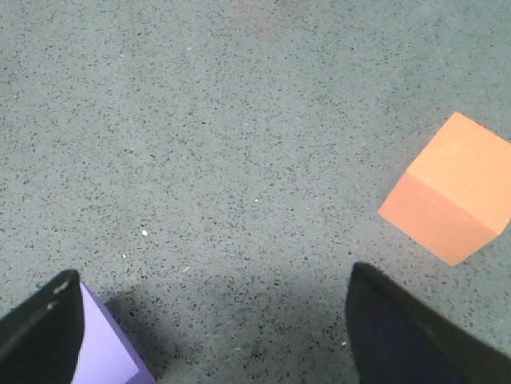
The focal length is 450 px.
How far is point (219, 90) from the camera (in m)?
0.380
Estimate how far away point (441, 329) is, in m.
0.083
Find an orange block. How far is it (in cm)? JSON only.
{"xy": [450, 200], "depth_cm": 26.3}
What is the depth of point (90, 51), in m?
0.401
